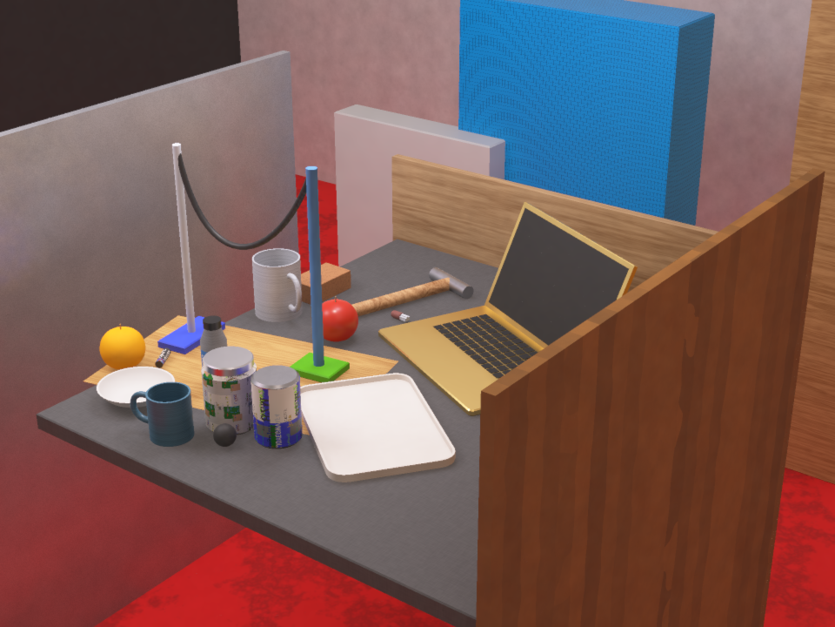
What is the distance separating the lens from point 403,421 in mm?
2099

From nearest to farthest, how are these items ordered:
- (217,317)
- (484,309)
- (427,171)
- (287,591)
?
(217,317) < (484,309) < (427,171) < (287,591)

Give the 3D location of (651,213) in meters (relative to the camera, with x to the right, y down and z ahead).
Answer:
(0.571, -0.243, 3.229)

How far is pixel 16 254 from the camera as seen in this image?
94.22 inches

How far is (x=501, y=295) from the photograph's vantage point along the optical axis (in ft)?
7.989

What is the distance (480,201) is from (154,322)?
71.2 centimetres

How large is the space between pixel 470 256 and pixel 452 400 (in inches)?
23.58

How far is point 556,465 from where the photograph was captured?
166.6 cm

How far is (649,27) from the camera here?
10.047 ft

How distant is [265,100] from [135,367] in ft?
2.695

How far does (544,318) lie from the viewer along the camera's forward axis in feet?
7.620

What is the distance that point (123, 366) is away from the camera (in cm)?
223.9

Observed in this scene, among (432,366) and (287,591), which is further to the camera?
(287,591)

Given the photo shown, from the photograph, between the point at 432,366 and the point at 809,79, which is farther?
the point at 809,79

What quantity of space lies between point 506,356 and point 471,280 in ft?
1.163

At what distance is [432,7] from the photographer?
4745 mm

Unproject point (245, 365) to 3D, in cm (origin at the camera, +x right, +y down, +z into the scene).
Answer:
(-26.3, 7.9, 202.5)
